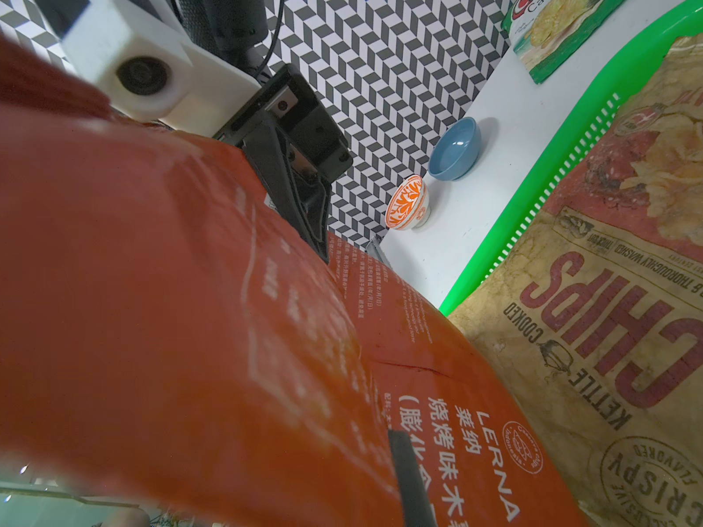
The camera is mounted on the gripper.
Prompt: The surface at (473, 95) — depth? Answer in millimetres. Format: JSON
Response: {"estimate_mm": 673}

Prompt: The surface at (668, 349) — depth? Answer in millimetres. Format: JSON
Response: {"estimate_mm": 150}

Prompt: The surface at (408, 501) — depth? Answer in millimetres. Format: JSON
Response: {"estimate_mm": 62}

